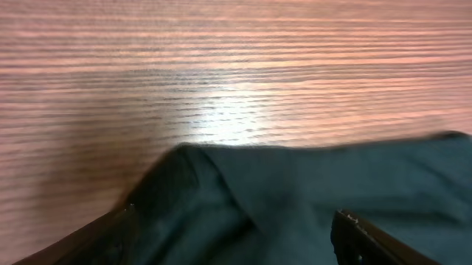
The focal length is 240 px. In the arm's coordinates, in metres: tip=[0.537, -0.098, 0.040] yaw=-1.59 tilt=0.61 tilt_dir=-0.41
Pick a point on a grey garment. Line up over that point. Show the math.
Grey garment: at (237, 205)
Where the gripper would land: (216, 200)
Error right in the picture ≈ 0.011 m
Error up in the picture ≈ -0.004 m
Picture right, in the arm's axes = (cos(yaw), sin(yaw)) = (cos(-1.59), sin(-1.59)) = (-0.019, -1.000)
Picture up, in the arm's axes = (-sin(yaw), cos(yaw)) = (1.000, -0.019)
Move = error right · picture right + error up · picture up = 0.011 · (-0.019, -1.000) + (-0.004) · (1.000, -0.019) = (-0.004, -0.011) m
New position = tip + move = (0.537, -0.098) + (-0.004, -0.011) = (0.533, -0.109) m
Length of the move = √((-0.004)² + (-0.011)²) = 0.012 m
Lined up already (within 0.02 m)? 0.012 < 0.02, so yes
